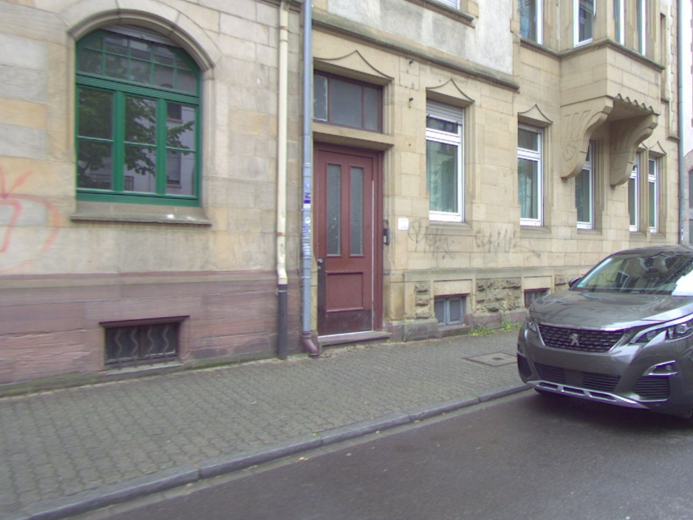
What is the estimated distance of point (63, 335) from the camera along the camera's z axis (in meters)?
5.66

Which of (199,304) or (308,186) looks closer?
(199,304)

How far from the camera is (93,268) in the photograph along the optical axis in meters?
5.86

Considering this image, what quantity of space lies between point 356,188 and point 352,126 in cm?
92

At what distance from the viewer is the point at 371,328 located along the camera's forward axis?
8198 mm

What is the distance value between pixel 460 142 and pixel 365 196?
2335mm

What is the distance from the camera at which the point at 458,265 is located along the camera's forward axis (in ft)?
29.4

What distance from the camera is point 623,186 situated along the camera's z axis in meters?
12.2

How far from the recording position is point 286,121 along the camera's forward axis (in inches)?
281

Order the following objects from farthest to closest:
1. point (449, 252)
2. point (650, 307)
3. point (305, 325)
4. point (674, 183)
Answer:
point (674, 183), point (449, 252), point (305, 325), point (650, 307)

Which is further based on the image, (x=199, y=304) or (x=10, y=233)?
(x=199, y=304)

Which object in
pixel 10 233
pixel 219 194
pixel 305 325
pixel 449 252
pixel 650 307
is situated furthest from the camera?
pixel 449 252

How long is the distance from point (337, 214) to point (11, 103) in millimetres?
4017

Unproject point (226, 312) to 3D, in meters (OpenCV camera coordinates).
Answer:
(-1.44, 0.60, 6.65)

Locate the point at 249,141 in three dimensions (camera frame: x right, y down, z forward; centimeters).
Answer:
(-122, -144, 684)

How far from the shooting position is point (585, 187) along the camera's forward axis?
39.7 feet

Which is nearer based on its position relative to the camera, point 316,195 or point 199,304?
point 199,304

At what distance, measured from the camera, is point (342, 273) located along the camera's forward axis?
7977 millimetres

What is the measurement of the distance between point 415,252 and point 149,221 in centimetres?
403

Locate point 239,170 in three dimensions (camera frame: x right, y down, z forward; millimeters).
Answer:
(-1317, -1081, 6763)

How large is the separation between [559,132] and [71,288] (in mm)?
9157

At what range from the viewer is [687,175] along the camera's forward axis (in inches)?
559

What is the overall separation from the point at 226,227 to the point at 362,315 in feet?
8.38
